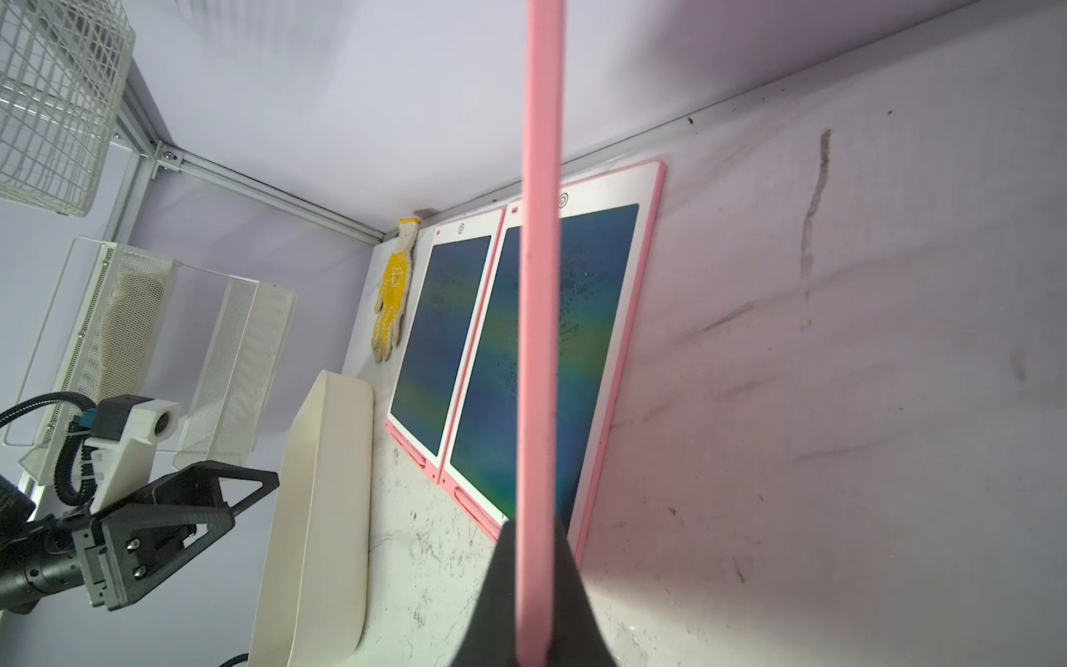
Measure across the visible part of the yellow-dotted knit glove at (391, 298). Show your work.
Physical size ≈ 23.6 cm
Endpoints: (379, 361), (407, 218)
Size in pixels = √((407 − 379)² + (361 − 218)²) = 146 px
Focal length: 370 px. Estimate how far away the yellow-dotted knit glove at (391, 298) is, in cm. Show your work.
Depth = focal length × physical size ÷ size in pixels = 370 × 23.6 ÷ 146 = 59.8 cm
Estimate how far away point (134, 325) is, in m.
0.58
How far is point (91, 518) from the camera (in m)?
0.31
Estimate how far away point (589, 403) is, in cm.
25.9
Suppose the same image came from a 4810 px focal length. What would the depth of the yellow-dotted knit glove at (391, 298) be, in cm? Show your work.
Depth = focal length × physical size ÷ size in pixels = 4810 × 23.6 ÷ 146 = 777.5 cm
